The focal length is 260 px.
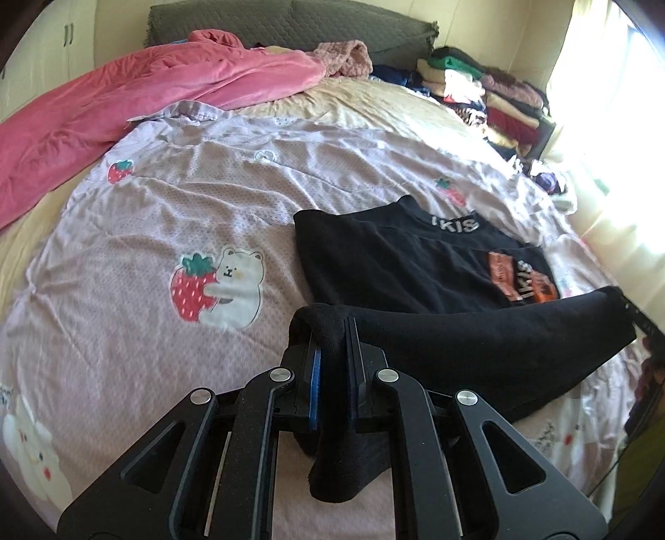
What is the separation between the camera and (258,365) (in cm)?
17.6

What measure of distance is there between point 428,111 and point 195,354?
4.059 ft

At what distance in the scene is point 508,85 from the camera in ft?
3.729

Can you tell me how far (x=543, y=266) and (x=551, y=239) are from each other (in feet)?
0.522

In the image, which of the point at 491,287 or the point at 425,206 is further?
the point at 425,206

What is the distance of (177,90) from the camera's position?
44.2cm

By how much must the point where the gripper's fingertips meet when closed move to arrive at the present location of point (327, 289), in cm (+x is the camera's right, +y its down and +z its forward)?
(-0.3, -1.4, 8.6)

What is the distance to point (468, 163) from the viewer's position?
0.529 metres

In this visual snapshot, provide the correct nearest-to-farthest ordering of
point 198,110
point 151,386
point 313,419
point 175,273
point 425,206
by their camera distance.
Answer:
point 313,419
point 151,386
point 175,273
point 425,206
point 198,110

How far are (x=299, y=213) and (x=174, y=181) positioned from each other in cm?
19.9

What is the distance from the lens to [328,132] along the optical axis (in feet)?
1.485

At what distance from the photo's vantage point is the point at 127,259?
0.203 m

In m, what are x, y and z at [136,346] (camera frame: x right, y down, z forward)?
(-0.162, 0.067, 0.158)

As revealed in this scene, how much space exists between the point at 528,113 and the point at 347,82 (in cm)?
134.8

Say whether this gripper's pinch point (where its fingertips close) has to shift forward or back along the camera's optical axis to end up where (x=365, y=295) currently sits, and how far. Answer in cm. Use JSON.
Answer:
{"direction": "forward", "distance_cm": 8.1}

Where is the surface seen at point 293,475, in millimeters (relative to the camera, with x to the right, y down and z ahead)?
(-26, 138, 124)

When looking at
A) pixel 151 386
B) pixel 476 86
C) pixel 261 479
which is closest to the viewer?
pixel 261 479

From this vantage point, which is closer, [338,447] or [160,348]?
[338,447]

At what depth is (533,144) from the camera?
4.170ft

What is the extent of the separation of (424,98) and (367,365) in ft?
5.146

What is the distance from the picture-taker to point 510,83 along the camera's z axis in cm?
112.9

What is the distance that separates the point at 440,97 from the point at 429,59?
0.434m

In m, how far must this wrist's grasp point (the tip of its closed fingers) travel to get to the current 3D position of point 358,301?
0.081

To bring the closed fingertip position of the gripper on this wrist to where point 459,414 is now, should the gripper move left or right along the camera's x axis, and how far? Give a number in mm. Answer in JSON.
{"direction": "right", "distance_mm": 35}

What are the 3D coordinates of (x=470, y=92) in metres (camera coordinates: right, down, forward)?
(0.882, -1.097, 1.178)

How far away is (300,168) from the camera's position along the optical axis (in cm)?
33.9

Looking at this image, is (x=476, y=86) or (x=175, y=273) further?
(x=476, y=86)
